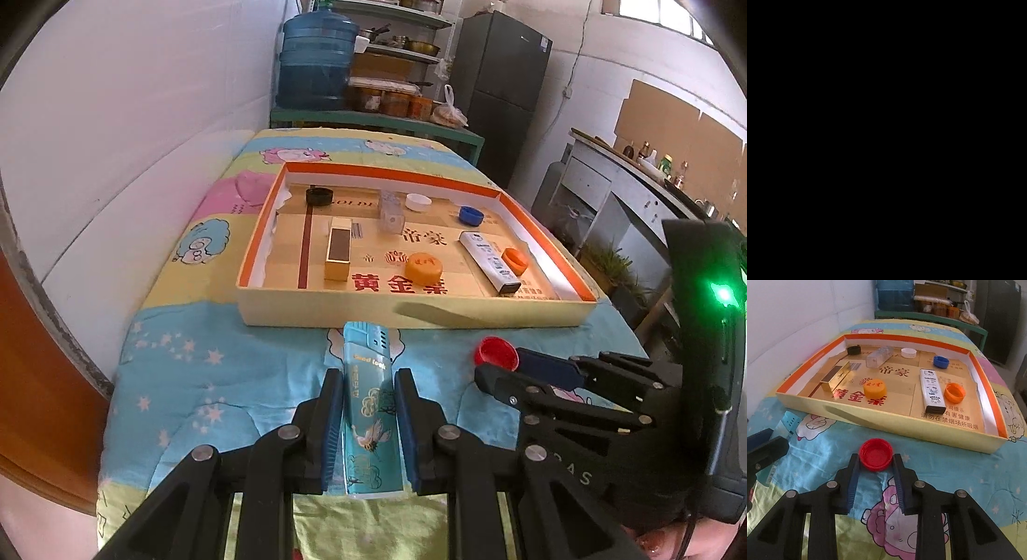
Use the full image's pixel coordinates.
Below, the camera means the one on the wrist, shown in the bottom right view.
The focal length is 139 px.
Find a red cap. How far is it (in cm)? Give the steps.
Pixel: (876, 457)
Endpoints: (858, 454), (893, 454)
Span in the image = 893 - 858 = 35 px
Physical span ~ 3.1 cm
Distance from the camera = focal length * physical span / span in the image = 139 * 3.1 / 35 = 12.3 cm
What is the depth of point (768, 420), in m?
0.170
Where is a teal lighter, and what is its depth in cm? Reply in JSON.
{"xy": [787, 430], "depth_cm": 11.5}
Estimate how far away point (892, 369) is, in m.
0.214
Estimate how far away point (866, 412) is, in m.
0.130
